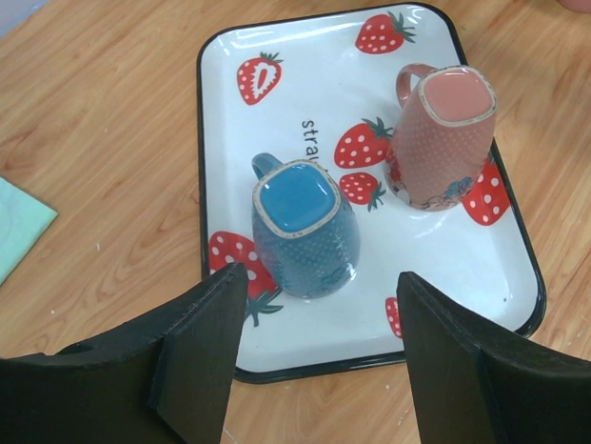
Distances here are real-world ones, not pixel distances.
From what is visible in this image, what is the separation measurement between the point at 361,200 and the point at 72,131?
0.302 meters

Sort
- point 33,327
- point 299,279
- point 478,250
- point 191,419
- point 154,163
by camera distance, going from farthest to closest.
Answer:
point 154,163 → point 33,327 → point 478,250 → point 299,279 → point 191,419

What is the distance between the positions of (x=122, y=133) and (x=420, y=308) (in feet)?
1.291

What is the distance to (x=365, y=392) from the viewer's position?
30.7 centimetres

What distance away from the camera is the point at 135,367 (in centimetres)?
6.7

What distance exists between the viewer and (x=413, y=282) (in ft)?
0.405

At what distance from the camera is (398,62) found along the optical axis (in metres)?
0.416

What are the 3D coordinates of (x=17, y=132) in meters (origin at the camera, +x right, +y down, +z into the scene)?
(-0.286, -0.092, 0.438)

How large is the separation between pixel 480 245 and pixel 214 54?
1.060ft

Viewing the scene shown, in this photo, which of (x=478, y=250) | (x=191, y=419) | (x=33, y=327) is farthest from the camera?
(x=33, y=327)

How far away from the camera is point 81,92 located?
450 mm

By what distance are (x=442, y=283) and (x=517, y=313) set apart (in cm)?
6.0

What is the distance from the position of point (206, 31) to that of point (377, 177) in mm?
262

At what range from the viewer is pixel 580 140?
14.35 inches

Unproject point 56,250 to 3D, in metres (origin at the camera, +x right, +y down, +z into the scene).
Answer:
(-0.215, 0.025, 0.382)

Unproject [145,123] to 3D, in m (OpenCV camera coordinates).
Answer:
(-0.151, -0.100, 0.426)

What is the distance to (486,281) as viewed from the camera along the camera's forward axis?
0.324 meters

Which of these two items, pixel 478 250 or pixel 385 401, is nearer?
pixel 385 401

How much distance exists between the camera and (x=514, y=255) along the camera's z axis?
0.323m

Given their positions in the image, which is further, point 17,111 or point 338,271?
point 17,111

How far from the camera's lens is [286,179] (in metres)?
0.261

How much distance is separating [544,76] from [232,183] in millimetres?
327

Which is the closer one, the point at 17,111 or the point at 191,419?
the point at 191,419
